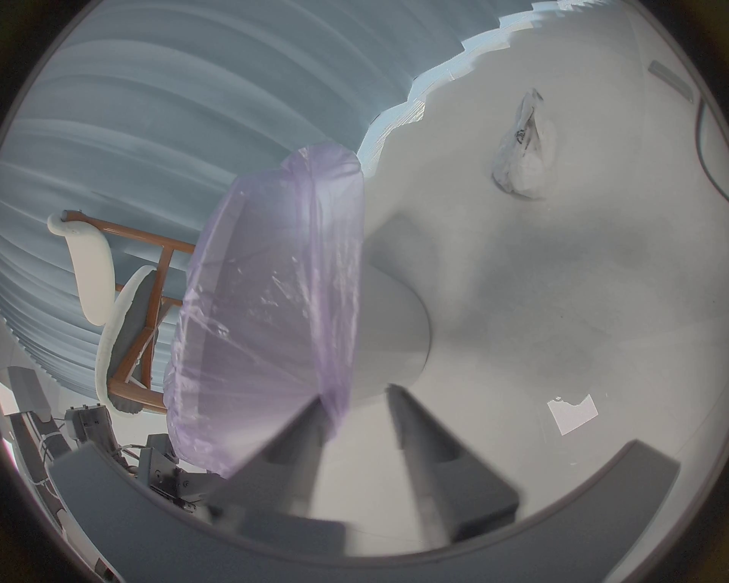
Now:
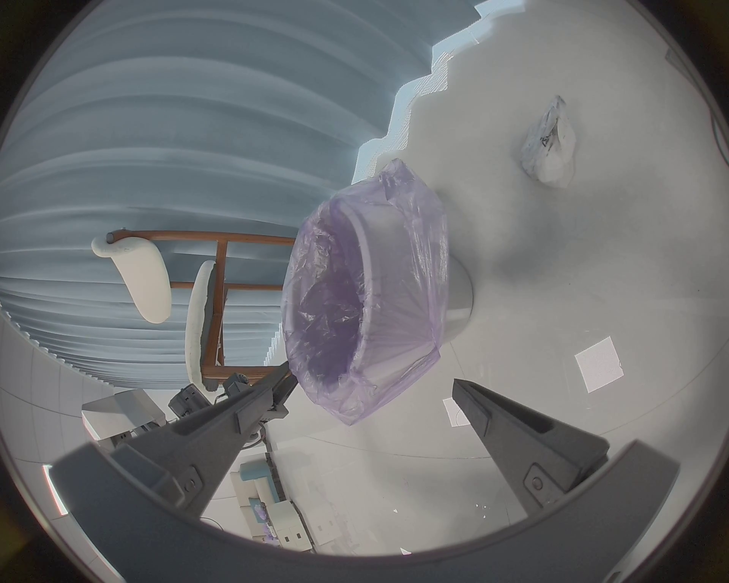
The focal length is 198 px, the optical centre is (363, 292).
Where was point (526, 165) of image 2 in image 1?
[499, 176]
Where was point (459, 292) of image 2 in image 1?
[413, 331]
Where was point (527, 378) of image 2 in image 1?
[503, 449]
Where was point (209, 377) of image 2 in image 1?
[117, 394]
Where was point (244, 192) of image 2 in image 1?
[203, 201]
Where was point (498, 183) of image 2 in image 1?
[466, 200]
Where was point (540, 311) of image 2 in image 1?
[523, 355]
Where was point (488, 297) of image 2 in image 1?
[451, 337]
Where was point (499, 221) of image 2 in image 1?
[466, 242]
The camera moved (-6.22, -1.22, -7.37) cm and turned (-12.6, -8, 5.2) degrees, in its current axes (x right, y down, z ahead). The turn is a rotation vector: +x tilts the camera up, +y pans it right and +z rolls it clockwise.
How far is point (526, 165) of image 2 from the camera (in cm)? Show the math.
Same point in image 1: (499, 176)
Lens distortion: too large to triangulate
Depth ≈ 21.1 cm
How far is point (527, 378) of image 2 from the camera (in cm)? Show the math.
Same point in image 1: (503, 449)
Lens distortion: too large to triangulate
Depth ≈ 21.7 cm
